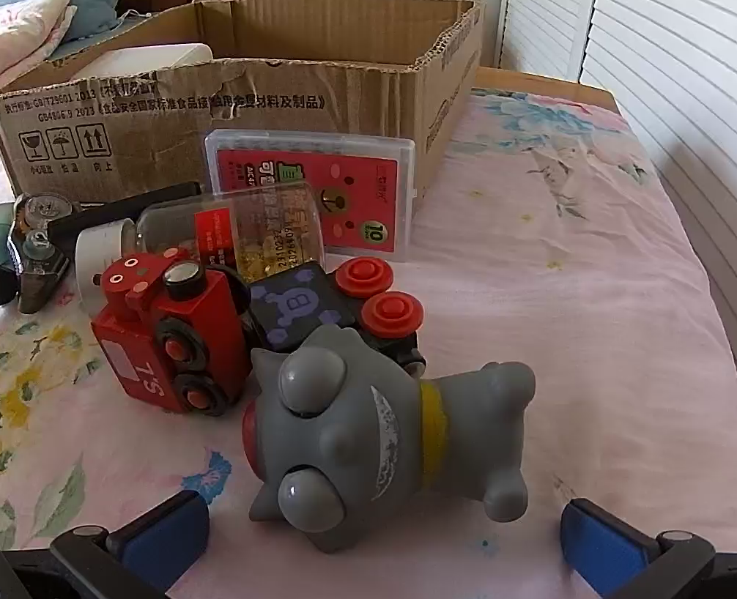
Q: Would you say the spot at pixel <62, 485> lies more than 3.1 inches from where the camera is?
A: Yes.
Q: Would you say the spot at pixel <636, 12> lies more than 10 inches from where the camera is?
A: Yes.
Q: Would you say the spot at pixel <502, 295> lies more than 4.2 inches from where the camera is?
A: Yes.
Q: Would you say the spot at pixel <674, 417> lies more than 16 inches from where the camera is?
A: No.
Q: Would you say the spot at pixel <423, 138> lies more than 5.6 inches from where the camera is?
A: Yes.
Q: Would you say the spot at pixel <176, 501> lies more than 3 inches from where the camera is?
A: Yes.
